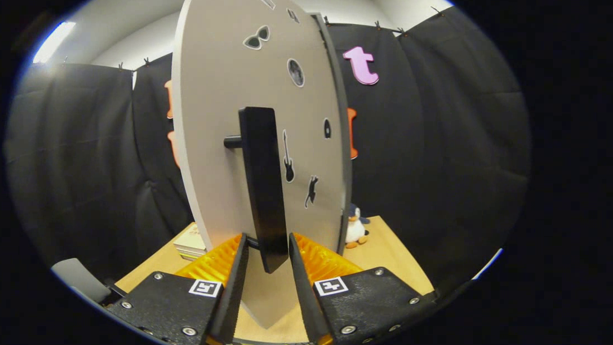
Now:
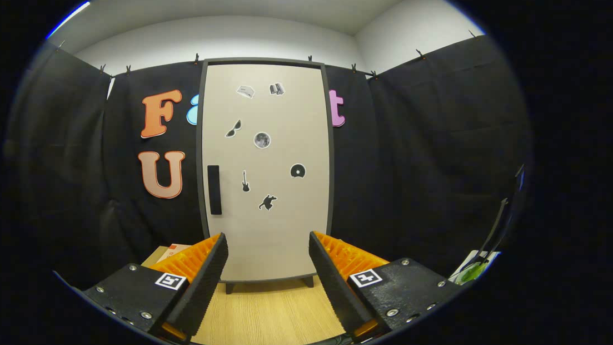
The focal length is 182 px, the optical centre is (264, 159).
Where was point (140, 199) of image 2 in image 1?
[174, 177]
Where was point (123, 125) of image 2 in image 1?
[151, 110]
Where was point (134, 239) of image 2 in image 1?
[169, 217]
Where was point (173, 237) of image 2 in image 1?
hidden
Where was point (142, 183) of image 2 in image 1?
[174, 161]
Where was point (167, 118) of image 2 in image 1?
hidden
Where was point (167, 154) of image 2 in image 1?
hidden
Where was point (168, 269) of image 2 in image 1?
on the gripper
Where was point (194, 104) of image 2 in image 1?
hidden
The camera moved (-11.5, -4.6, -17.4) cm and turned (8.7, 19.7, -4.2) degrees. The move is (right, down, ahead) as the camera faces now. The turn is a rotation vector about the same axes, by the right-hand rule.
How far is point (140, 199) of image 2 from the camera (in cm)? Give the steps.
Same point in image 1: (174, 177)
Lens distortion: too large to triangulate
Depth ≈ 90.1 cm
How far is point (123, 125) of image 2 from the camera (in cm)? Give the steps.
Same point in image 1: (151, 110)
Lens distortion: too large to triangulate
Depth ≈ 86.7 cm
